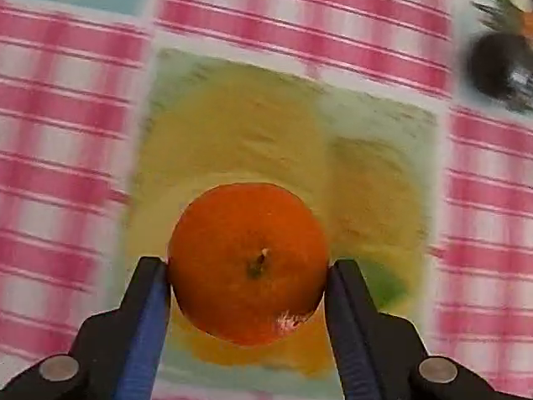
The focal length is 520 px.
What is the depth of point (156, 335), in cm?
10.1
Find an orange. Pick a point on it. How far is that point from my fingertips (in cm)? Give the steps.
Where the fingertips would meet: at (240, 269), depth ≈ 13.1 cm
Orange: at (248, 258), depth ≈ 11.0 cm
Ahead = object depth - fingertip depth = 11.0 - 13.1 = -2.1 cm
Right of the fingertips ≈ 0.2 cm
Down from the fingertips ≈ -0.8 cm
Straight-line distance = √(ahead² + right² + down²) = √((-2.1)² + 0.2² + (-0.8)²) = 2.3 cm
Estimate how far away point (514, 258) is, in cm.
19.0
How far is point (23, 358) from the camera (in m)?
0.148
